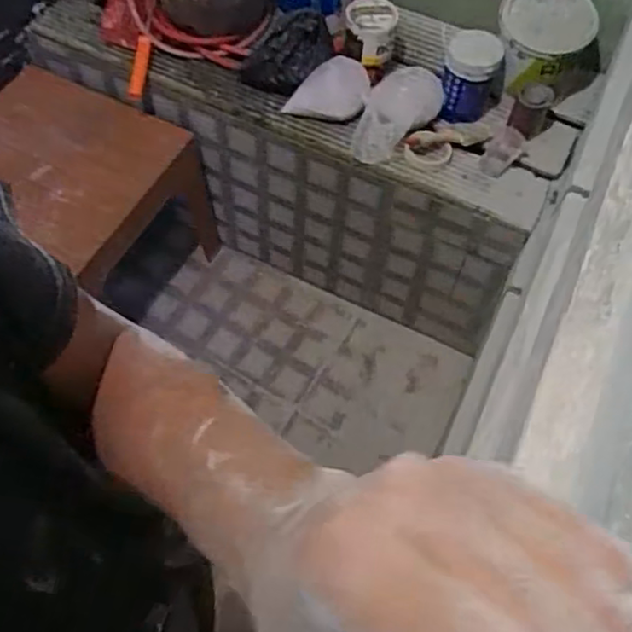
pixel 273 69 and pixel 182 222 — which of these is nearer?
pixel 273 69

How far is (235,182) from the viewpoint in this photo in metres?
1.531

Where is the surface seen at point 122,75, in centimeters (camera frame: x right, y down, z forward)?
(-41.7, -52.4, 141.0)

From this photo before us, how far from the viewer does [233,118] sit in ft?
4.491

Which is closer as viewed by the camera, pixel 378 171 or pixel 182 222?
pixel 378 171

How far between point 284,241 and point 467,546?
5.019ft

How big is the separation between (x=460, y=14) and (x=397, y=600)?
5.574 feet

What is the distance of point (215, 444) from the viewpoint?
11.78 inches

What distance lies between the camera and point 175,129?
1420 mm

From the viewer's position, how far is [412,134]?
128.7 centimetres

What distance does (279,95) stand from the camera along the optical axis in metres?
1.355

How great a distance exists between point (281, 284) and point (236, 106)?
536 millimetres

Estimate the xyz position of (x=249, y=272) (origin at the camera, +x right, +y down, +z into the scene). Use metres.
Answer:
(-0.176, -0.122, 1.765)

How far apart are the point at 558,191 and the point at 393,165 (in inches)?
12.86

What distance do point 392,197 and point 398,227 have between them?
90 mm

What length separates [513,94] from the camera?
1314 mm

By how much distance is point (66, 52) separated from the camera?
1.424 m

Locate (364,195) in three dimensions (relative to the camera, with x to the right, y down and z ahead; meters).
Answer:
(0.102, -0.254, 1.365)

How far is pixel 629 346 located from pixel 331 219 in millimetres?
1042

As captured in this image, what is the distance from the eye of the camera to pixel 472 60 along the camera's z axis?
1.218m
